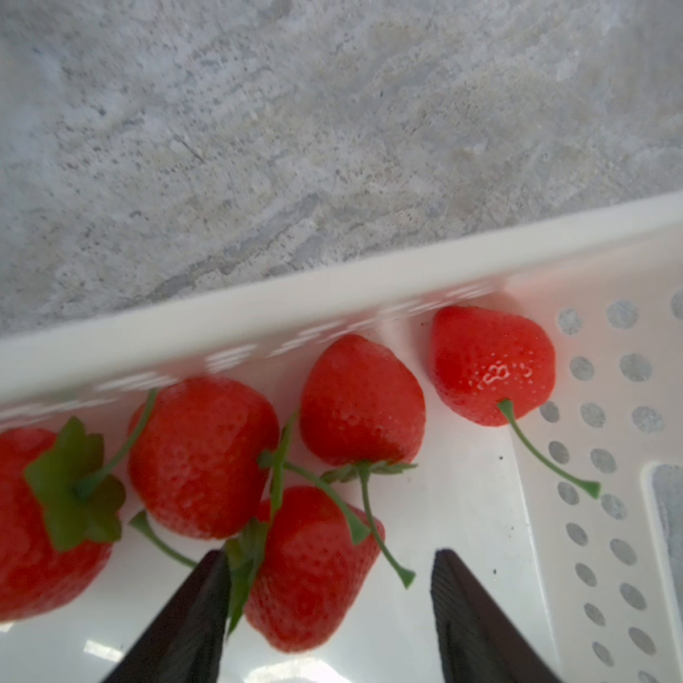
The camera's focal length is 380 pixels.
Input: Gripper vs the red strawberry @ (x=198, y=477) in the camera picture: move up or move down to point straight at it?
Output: up
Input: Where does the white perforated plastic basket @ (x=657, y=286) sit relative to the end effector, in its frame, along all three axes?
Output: right by 8.2cm; up by 5.8cm; forward by 3.0cm
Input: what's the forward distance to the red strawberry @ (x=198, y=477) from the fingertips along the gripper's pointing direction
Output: 0.7cm
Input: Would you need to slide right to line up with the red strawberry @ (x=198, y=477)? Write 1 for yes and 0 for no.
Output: 0
